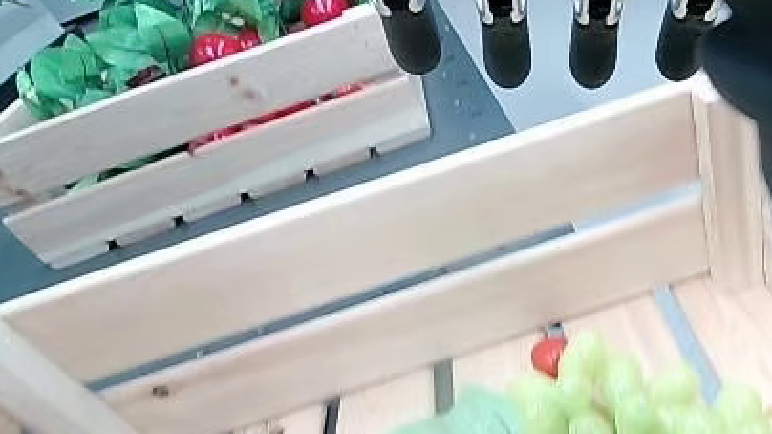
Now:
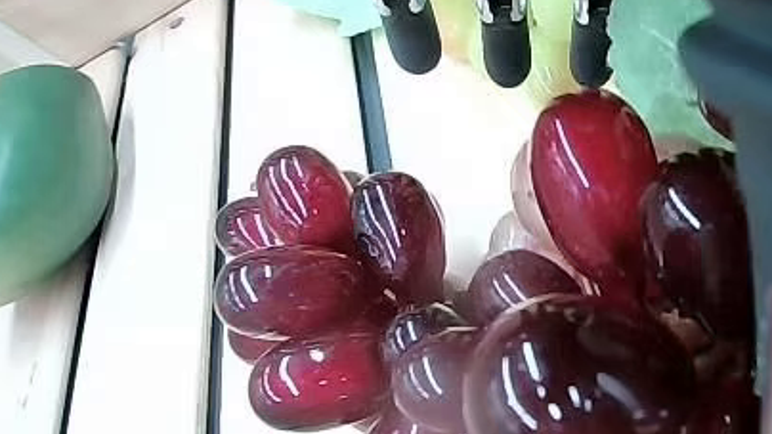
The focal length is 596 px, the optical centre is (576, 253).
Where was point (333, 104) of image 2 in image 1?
out of view
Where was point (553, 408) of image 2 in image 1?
out of view
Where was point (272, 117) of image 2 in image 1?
out of view
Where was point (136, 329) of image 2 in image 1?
out of view
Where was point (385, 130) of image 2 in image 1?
out of view
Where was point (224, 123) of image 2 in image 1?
out of view
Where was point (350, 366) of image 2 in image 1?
out of view
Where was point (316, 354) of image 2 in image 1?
out of view
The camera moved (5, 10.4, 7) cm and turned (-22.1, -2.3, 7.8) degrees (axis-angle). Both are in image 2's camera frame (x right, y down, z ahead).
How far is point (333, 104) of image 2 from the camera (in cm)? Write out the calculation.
In image 1: out of view, so can't triangulate
Depth ≈ 23.7 cm
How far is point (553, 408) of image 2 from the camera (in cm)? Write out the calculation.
In image 1: out of view, so can't triangulate
Depth ≈ 7.9 cm
